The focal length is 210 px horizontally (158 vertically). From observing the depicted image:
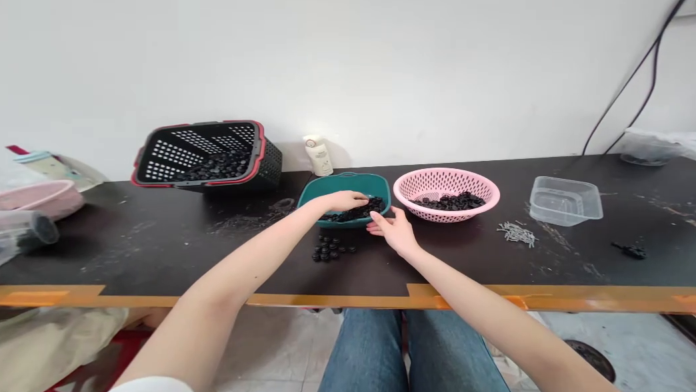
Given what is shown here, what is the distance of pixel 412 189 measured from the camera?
0.580 meters

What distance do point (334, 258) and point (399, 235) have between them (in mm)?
163

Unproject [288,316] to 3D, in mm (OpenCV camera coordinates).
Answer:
(-287, 780, 1054)

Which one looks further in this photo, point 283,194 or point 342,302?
point 283,194

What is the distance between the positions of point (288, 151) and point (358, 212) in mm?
439

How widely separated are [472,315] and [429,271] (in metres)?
0.091

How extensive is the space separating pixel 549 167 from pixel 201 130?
3.871ft

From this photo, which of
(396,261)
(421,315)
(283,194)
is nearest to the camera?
(396,261)

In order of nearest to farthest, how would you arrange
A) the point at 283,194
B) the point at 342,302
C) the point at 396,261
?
the point at 342,302 → the point at 396,261 → the point at 283,194

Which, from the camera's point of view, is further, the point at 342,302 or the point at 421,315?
the point at 421,315

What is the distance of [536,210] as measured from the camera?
45.4 centimetres

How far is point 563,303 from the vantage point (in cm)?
30.0

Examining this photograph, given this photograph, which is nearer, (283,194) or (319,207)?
(319,207)

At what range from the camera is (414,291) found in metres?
0.353

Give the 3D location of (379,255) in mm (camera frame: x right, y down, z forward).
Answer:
(65, 163, 431)

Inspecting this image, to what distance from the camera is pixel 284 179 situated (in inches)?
30.55

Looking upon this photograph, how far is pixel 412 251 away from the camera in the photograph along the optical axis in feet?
1.196

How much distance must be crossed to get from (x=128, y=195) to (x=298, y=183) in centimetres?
65.9

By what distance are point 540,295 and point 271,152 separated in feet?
2.506

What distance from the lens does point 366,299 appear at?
360 millimetres

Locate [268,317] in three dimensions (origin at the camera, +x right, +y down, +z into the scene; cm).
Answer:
(-38.0, 78.0, 105.5)

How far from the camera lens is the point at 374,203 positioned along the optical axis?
52.2 cm

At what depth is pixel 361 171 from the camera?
0.839 meters
